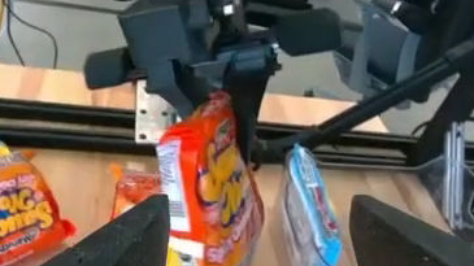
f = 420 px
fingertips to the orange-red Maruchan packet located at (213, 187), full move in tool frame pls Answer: left by 0.016 m; down by 0.047 m; forward by 0.109 m
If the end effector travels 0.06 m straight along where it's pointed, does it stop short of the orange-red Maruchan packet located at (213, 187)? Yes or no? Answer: yes
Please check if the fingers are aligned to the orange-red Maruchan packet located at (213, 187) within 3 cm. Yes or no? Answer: no
